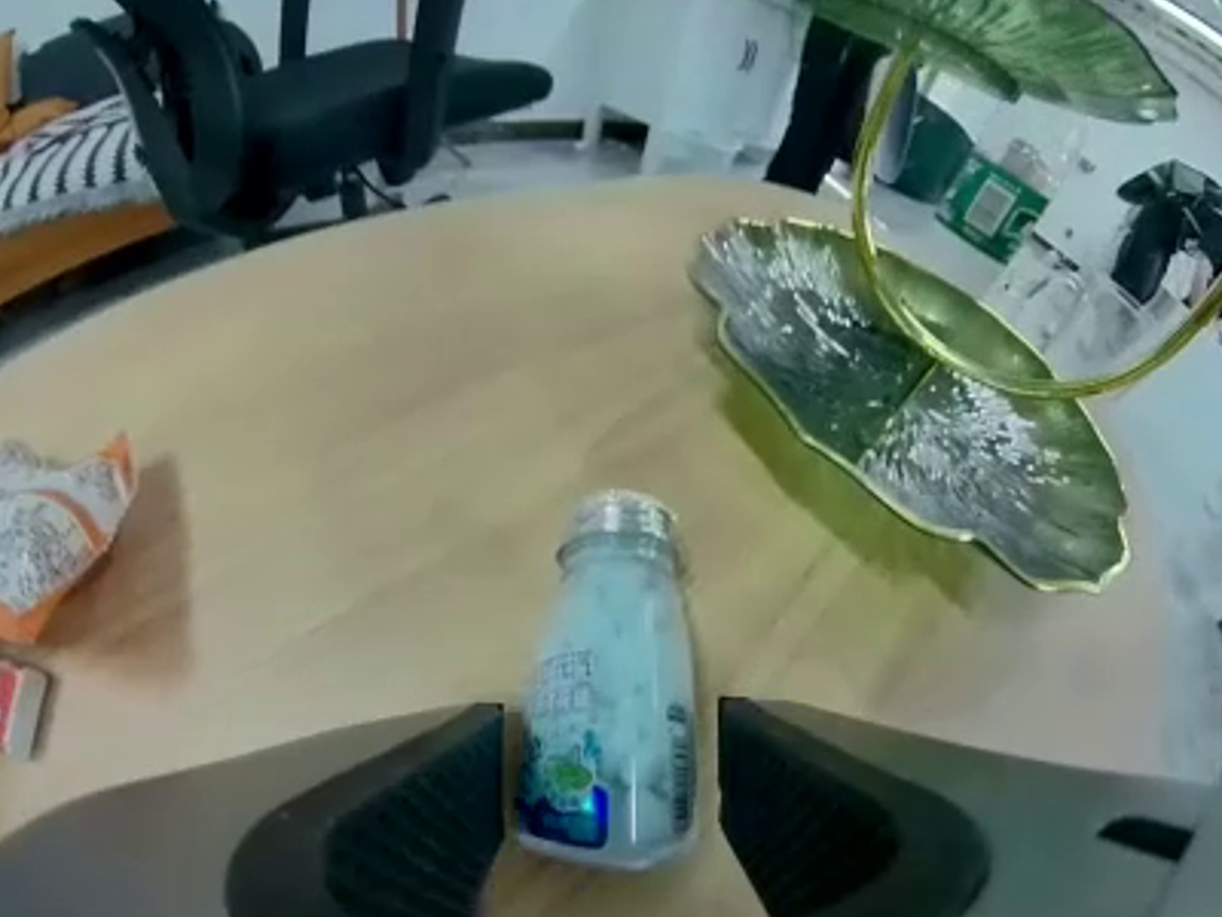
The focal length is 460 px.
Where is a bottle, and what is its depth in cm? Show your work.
Pixel: (612, 618)
Opposite edges: (530, 680), (698, 680)
Size in the image = 698 - 530 = 168 px
Physical size ≈ 3.7 cm
Distance = focal length × physical size / size in the image = 460 × 3.7 / 168 = 10.1 cm
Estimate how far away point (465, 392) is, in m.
0.168
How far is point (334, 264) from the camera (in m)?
0.203
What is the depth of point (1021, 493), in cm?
16.9
